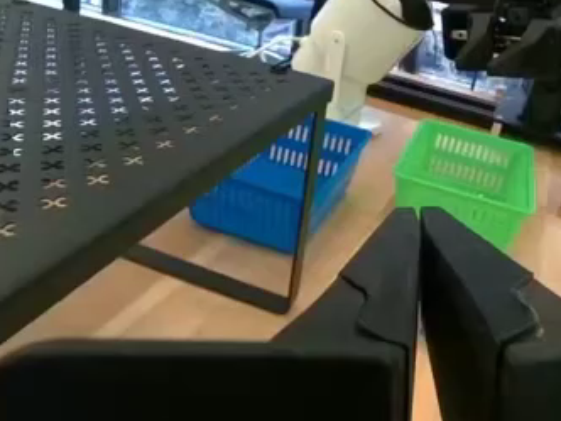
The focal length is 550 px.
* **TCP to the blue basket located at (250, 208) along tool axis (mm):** 254
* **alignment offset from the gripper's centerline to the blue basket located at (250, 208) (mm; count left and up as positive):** [91, -127]
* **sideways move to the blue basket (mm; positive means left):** 91
